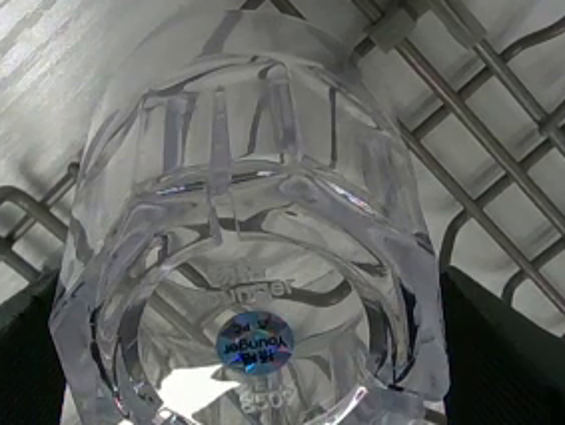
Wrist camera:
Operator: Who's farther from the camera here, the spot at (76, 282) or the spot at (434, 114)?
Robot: The spot at (434, 114).
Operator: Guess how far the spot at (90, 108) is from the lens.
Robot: About 0.203m.
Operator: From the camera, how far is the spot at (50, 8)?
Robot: About 0.193m.
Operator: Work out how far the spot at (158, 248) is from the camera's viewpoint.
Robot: About 0.122m.
